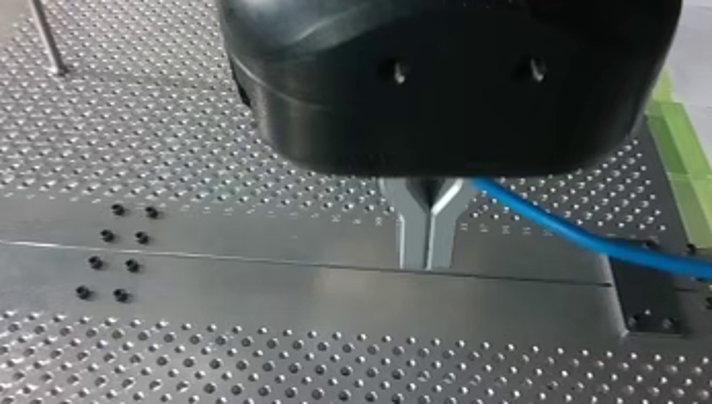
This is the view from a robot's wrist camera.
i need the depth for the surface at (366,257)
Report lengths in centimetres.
55.2 cm

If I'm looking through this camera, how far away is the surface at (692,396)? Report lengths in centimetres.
47.2 cm

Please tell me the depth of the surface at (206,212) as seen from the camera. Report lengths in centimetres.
58.0 cm

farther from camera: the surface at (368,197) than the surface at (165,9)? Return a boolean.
False

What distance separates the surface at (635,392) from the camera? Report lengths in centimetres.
47.3 cm

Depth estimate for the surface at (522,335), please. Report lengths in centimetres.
50.4 cm

